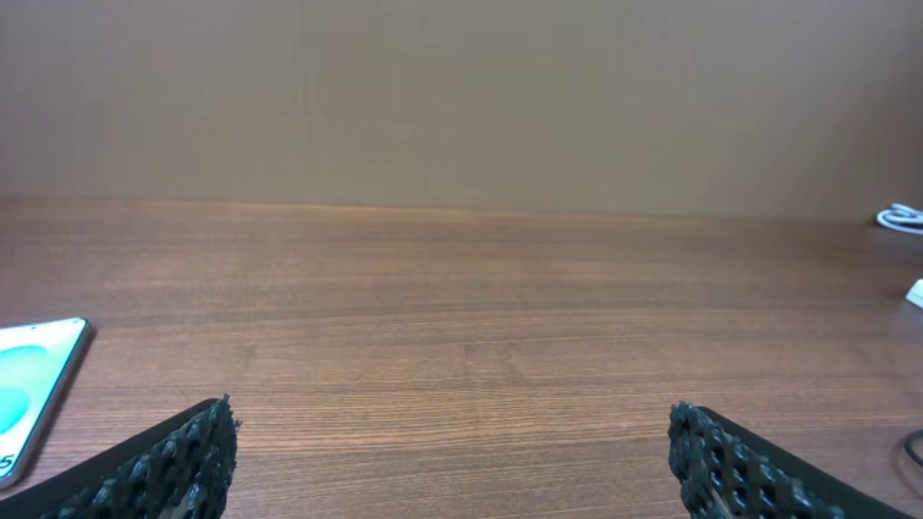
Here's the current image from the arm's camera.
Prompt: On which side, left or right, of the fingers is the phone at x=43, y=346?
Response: Left, as far as I can tell.

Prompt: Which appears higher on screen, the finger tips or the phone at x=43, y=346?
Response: The phone at x=43, y=346 is higher in the image.

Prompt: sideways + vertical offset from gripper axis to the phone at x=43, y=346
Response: It's 0.300 metres left and 0.129 metres down in the gripper's frame.

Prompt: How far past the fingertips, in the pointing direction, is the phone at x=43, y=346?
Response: Looks like 0.199 metres.

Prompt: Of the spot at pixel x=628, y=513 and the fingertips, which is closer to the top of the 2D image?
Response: The fingertips are closer to the top edge than the spot at pixel x=628, y=513.

